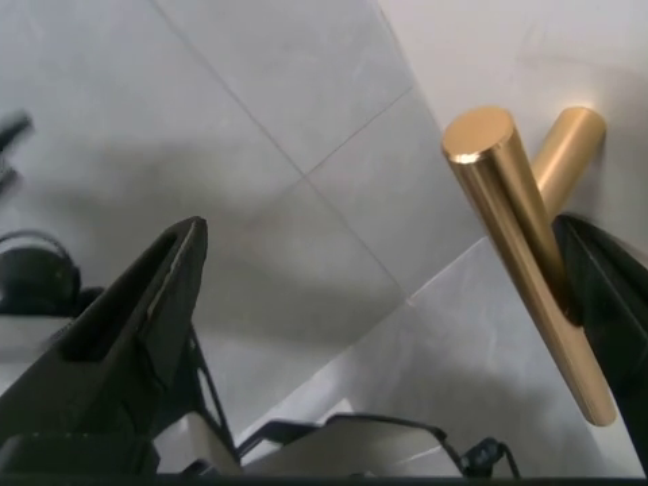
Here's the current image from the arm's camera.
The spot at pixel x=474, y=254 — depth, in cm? It's roughly 86.4cm from the lens.
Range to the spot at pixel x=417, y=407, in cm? The depth is 78.4cm.
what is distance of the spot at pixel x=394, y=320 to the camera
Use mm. 912mm or so.
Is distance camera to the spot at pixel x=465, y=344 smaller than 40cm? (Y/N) N
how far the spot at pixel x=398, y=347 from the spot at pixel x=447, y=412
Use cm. roughly 16.6cm
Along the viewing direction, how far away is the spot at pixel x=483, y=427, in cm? Roughly 69.7cm from the viewpoint.
